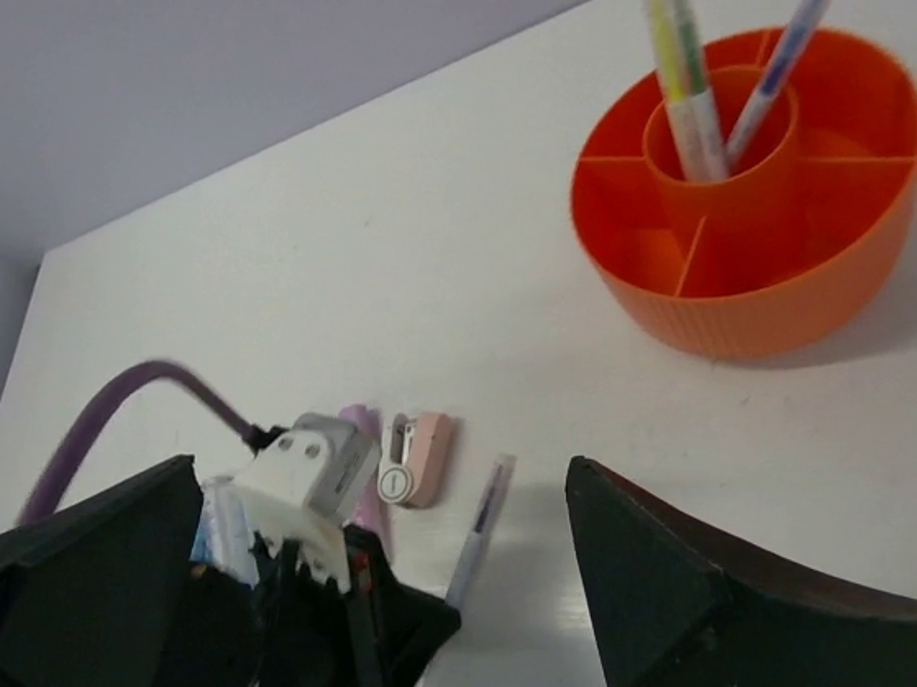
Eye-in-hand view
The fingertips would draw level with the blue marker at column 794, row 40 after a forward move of 6.8 inches.
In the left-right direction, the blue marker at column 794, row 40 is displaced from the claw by 5.9 inches to the right.
